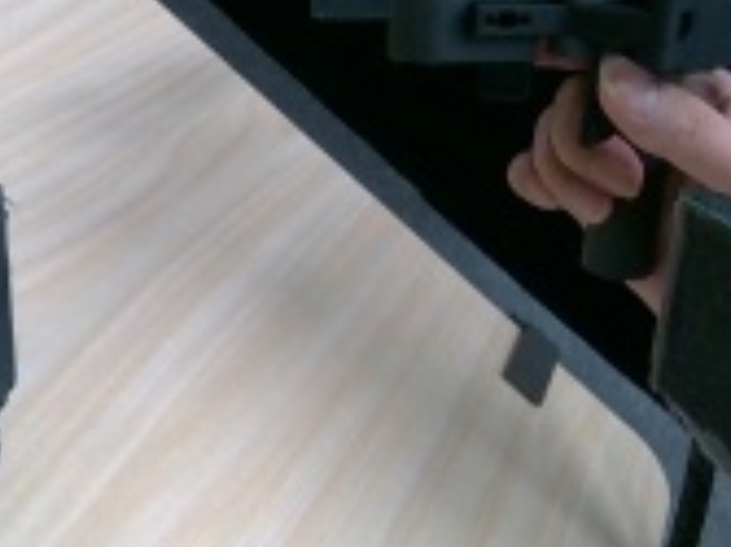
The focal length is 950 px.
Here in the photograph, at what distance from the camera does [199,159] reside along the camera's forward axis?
0.403 meters

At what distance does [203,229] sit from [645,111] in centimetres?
17.8

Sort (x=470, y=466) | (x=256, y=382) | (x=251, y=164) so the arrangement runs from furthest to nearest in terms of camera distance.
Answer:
1. (x=251, y=164)
2. (x=470, y=466)
3. (x=256, y=382)

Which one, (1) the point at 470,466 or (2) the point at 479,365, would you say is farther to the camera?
(2) the point at 479,365

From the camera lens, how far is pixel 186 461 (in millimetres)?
306

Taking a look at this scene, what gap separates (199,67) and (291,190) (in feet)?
0.260

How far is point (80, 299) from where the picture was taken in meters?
0.318

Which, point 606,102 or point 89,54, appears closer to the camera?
point 606,102

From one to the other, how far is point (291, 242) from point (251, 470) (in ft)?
0.378

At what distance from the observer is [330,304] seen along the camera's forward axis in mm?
395

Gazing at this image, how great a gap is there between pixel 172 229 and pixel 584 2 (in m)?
0.183

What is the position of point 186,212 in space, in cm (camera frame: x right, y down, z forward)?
(-7.3, -2.5, 37.8)

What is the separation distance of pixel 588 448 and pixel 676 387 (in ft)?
1.137

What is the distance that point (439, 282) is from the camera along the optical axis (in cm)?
45.2

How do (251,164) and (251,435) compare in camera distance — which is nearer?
(251,435)

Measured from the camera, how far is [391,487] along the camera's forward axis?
35.4cm

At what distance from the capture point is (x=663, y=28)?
247 mm

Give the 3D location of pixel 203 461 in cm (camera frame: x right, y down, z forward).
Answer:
(-5.3, 6.0, 31.0)

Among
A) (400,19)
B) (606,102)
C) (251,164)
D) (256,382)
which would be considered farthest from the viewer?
(251,164)

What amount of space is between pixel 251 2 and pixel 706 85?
1215 millimetres

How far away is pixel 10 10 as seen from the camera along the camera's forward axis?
389mm

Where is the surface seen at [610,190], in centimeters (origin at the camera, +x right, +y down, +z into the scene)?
(7.8, -2.8, 31.8)

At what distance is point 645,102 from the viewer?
10.79 inches
